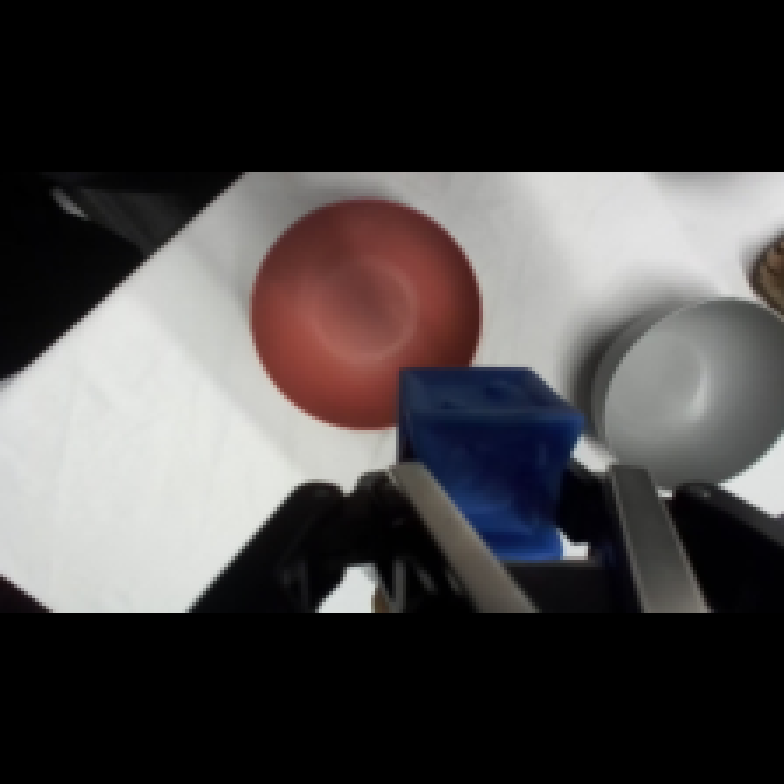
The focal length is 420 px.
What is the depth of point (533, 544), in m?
0.132
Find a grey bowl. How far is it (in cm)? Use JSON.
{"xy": [698, 390], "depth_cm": 40.8}
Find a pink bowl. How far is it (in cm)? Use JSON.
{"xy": [365, 309], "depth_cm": 36.8}
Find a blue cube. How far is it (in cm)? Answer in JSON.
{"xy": [491, 446], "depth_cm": 12.4}
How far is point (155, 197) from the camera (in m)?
1.175
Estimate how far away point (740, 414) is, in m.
0.392
